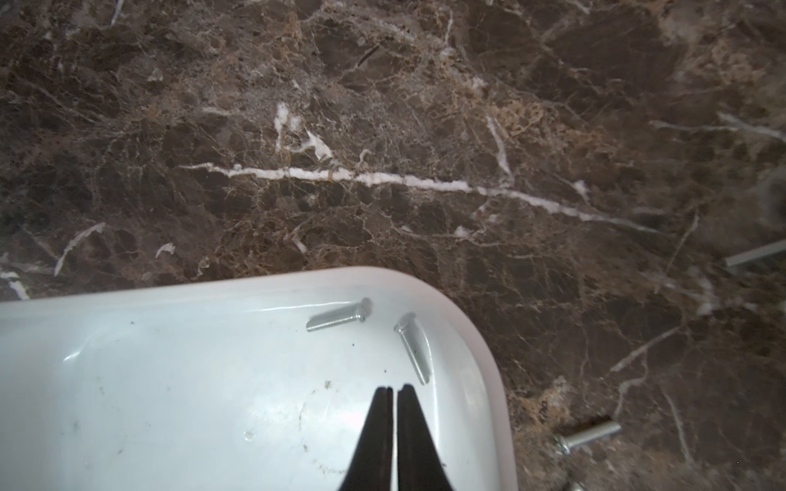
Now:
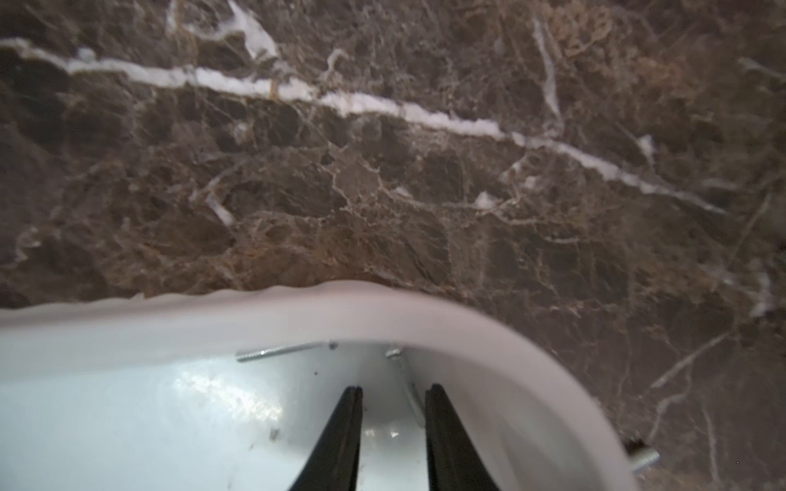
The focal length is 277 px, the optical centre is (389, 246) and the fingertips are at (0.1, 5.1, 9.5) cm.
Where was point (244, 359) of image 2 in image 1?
[311, 329]
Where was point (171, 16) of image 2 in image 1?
[278, 143]
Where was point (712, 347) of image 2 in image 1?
[664, 340]
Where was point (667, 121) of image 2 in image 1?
[595, 169]
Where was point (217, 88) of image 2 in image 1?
[299, 177]
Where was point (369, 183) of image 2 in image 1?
[385, 224]
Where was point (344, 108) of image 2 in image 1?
[369, 181]
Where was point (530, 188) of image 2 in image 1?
[493, 222]
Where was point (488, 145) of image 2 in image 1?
[461, 196]
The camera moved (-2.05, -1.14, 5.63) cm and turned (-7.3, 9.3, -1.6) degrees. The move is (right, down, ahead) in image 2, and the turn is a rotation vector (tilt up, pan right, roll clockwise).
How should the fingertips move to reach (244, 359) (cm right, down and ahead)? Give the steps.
In image 1: (311, 329)
Lens distortion: small
Without the rotation = (311, 329) rotated by (7.3, -9.3, 1.6) degrees = (261, 293)
Shift in y = 293 - 359 = -66 px
Pixels from centre = 293 - 246 = 47 px
Depth = (focal length * move down - pixels from centre * move ahead) / shift = (277 * (-1.14) - 47 * 5.63) / (-66) = (-315.78 - 264.61) / (-66) = -580.39 / (-66) = 8.8 cm
Right of the camera ≈ -4.6 cm
Down from the camera ≈ 3.3 cm
Offset = (right, down, depth) - fingertips = (-4.6, 3.3, 8.8) - (0.1, 5.1, 9.5) = (-4.7, -1.8, -0.7) cm
Between the fingers? no
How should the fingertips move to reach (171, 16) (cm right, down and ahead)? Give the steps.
In image 1: (278, 143)
Lens distortion: small
Without the rotation = (278, 143) rotated by (7.3, -9.3, 1.6) degrees = (216, 85)
Shift in y = 85 - 16 = 69 px
Pixels from centre = 85 - 246 = -161 px
Depth = (focal length * move down - pixels from centre * move ahead) / shift = (277 * (-1.14) - (-161) * 5.63) / 69 = (-315.78 - (-906.43)) / 69 = 590.65 / 69 = 8.6 cm
Right of the camera ≈ -6.8 cm
Down from the camera ≈ -6.7 cm
Offset = (right, down, depth) - fingertips = (-6.8, -6.7, 8.6) - (0.1, 5.1, 9.5) = (-6.9, -11.8, -0.9) cm
Between the fingers? no
